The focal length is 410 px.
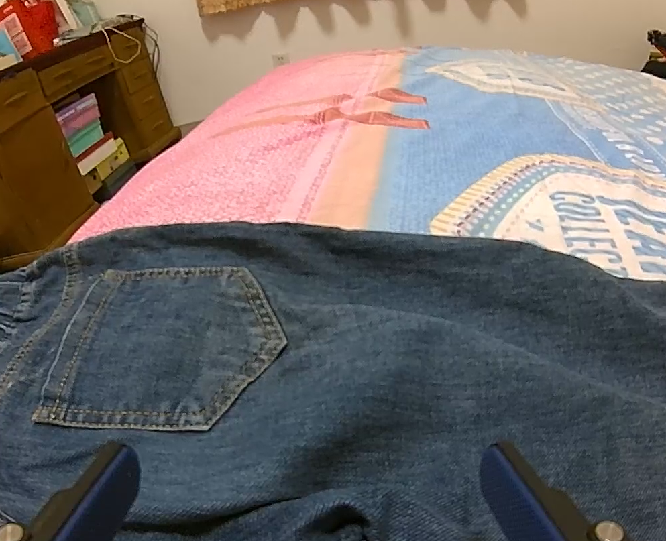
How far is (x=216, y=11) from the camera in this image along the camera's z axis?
163.8cm

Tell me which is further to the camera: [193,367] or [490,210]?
[490,210]

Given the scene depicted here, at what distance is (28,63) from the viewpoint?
1.051m

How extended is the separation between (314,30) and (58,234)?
1.447m

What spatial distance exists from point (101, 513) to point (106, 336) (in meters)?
0.176

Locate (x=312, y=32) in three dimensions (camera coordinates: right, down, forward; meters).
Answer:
(-0.077, -1.160, 1.745)

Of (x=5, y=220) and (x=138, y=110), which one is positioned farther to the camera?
(x=138, y=110)

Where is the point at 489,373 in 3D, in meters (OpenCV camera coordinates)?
(0.079, 0.049, 0.190)

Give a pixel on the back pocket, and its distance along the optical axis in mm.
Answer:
(166, 348), 216 mm

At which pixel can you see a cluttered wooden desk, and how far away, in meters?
(39,140), 1.154 meters

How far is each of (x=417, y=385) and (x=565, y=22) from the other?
6.867ft

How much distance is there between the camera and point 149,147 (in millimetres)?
1880

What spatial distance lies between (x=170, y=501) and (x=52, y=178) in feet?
5.011

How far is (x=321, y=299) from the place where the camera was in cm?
25.4

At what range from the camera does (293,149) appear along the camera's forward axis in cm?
45.4

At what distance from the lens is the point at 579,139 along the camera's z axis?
0.481 meters

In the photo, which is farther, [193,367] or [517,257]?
[517,257]

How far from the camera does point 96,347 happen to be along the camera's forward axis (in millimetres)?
217

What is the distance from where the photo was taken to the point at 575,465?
0.495ft
